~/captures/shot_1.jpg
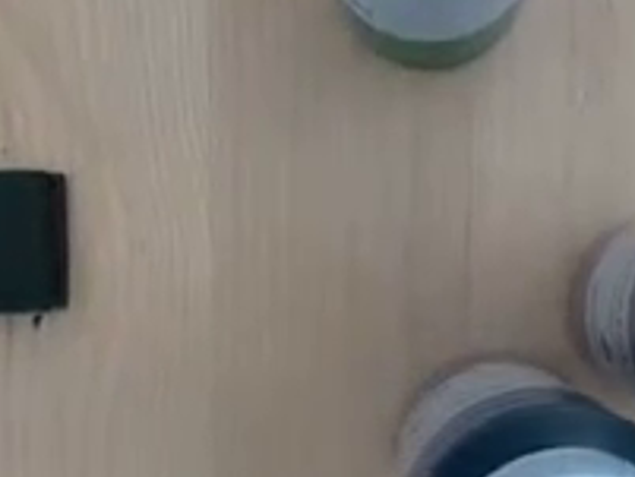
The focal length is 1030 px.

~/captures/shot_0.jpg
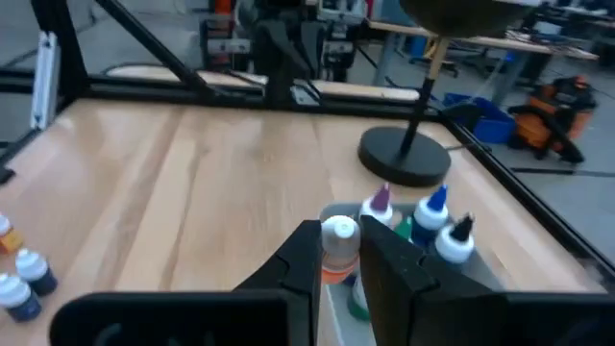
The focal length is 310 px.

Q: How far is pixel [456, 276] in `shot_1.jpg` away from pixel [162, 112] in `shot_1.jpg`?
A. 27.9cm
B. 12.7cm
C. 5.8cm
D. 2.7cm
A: C
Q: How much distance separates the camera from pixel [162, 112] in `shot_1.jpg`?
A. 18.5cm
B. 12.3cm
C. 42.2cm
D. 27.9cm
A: A
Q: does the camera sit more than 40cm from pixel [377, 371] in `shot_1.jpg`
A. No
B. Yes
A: A
